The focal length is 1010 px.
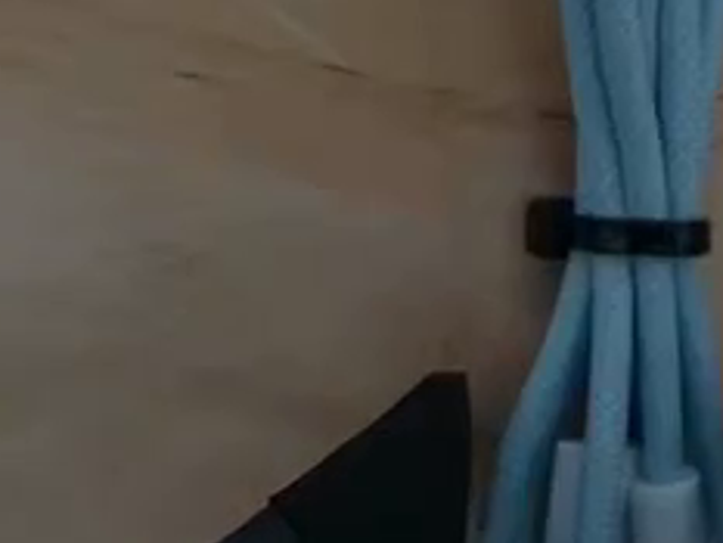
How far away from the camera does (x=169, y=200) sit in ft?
0.34

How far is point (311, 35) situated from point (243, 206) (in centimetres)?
1.8

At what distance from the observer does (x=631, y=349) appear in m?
0.09

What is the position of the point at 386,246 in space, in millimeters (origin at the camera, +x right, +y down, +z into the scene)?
(3, -3, 103)

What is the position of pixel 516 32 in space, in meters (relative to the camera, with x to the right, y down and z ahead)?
(0.016, -0.024, 0.100)

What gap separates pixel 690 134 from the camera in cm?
9.1

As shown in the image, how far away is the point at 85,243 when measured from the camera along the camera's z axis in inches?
4.06

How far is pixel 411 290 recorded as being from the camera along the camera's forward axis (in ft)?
0.34

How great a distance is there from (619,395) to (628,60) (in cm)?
3.1

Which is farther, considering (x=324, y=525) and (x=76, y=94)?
(x=76, y=94)

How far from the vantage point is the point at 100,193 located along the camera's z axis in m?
0.10

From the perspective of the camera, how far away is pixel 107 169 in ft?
0.34

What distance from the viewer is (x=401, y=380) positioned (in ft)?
0.34

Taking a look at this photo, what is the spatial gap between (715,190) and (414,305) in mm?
34

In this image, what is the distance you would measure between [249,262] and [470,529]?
3.6 centimetres

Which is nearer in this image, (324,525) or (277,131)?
(324,525)

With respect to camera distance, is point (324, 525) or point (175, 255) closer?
point (324, 525)
